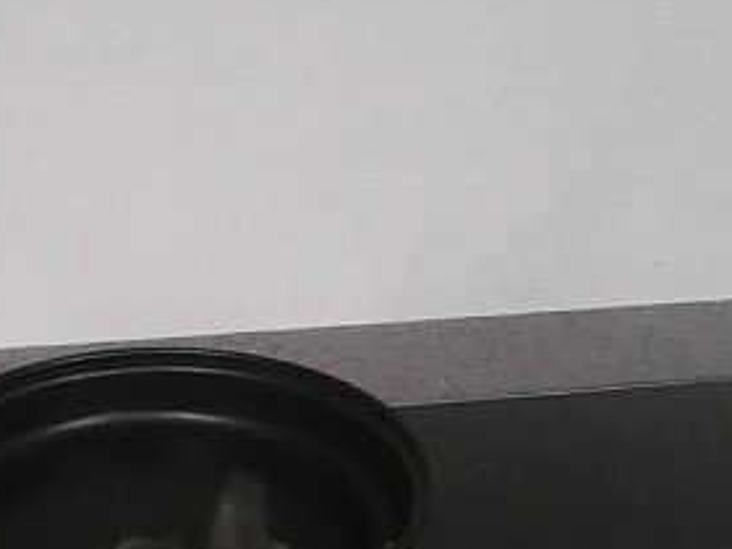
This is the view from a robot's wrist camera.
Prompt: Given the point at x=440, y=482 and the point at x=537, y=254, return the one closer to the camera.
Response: The point at x=440, y=482

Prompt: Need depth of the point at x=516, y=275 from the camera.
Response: 73.5cm

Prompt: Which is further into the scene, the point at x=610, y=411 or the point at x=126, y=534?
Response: The point at x=610, y=411

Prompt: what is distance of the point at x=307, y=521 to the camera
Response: 41.1cm

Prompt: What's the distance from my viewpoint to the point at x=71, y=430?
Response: 44.3cm

